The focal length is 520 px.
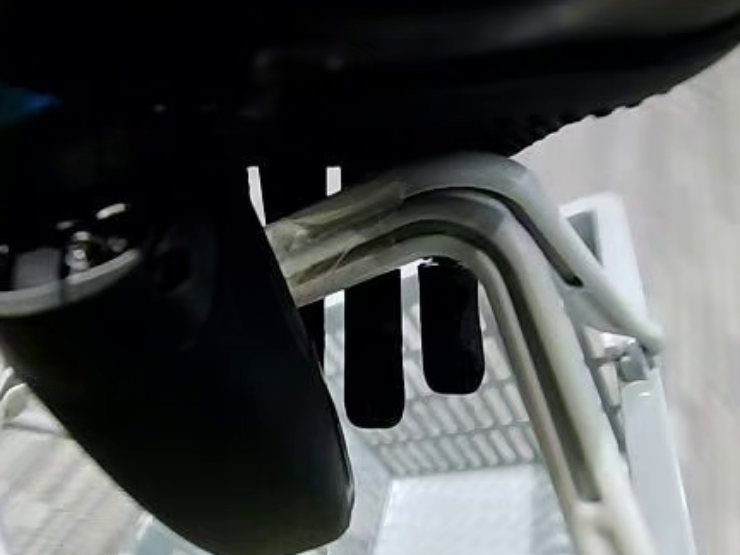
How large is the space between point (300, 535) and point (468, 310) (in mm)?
68

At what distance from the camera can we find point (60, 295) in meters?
0.05

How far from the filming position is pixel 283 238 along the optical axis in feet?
0.28

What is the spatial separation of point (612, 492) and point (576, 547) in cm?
1.4

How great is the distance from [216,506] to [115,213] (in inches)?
1.69

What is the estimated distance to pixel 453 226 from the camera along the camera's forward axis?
83 millimetres

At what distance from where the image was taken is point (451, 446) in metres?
0.49

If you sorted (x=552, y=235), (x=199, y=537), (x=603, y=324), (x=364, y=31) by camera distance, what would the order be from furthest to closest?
(x=603, y=324)
(x=552, y=235)
(x=199, y=537)
(x=364, y=31)

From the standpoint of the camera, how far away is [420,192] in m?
0.08

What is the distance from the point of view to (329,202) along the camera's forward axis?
0.274 ft

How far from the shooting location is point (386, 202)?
7.9cm

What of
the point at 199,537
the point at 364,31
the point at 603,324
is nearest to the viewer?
the point at 364,31

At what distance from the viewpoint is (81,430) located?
6.0 cm

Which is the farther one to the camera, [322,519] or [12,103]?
[322,519]

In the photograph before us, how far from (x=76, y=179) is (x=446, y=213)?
0.167 ft

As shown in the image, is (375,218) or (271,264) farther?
(375,218)

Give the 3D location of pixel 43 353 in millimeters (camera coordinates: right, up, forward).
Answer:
(-36, -8, 54)

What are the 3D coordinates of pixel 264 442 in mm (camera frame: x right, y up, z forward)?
(-14, -23, 69)

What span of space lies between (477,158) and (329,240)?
0.03 m

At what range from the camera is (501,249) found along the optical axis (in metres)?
0.08

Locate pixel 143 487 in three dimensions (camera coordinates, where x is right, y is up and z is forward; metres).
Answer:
(-0.031, -0.028, 0.066)

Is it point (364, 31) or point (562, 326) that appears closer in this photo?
point (364, 31)

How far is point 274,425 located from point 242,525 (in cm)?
2.0
